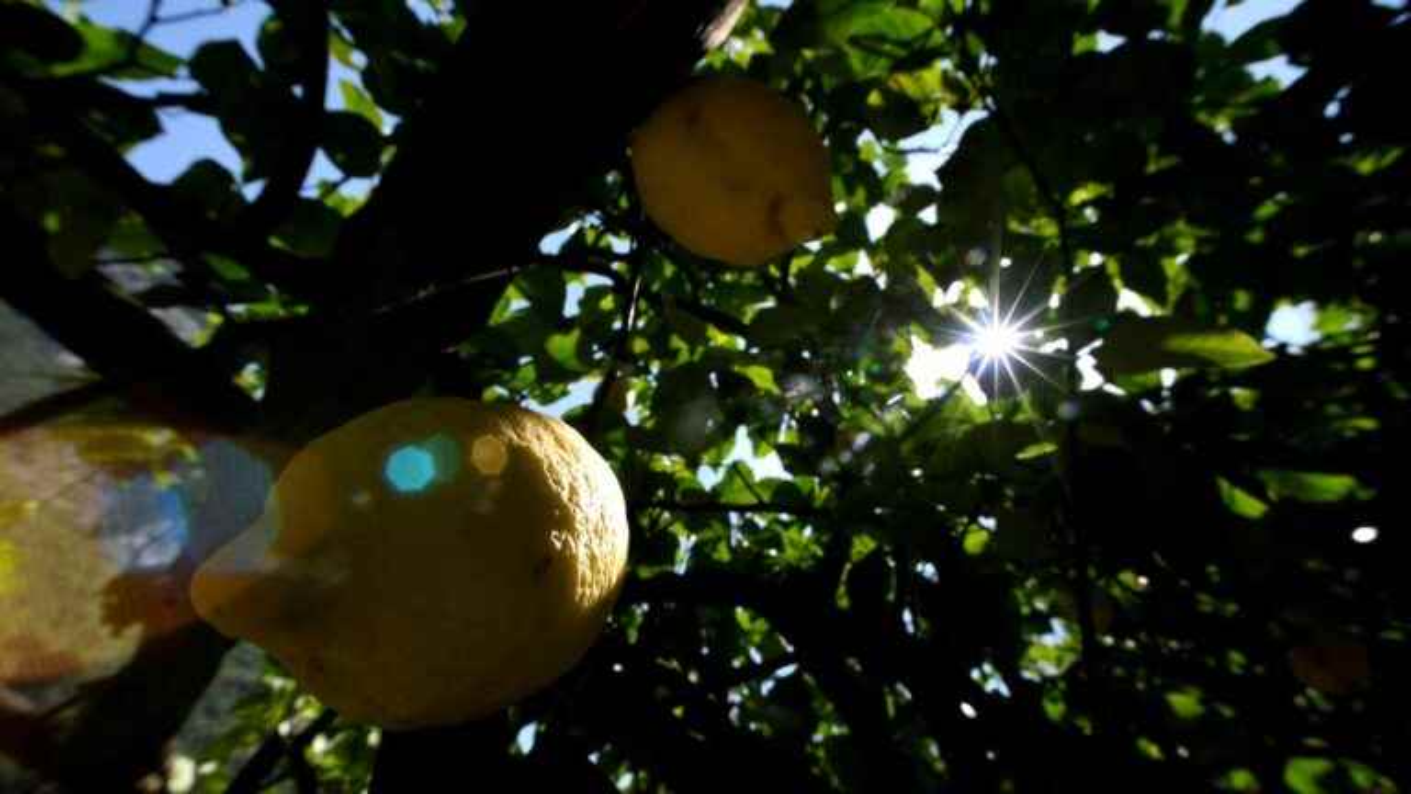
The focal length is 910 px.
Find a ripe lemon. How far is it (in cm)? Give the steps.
Location: (427, 561)
Opposite edges: (199, 612), (625, 513)
Size in pixels = √((625 − 199)² + (612 − 513)²) = 437 px
Real size ≈ 10.0 cm
Distance = focal length × real size / size in pixels = 910 × 10.0 / 437 = 20.8 cm
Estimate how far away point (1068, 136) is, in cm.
28.1
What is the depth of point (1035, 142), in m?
0.283
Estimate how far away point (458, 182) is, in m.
0.283
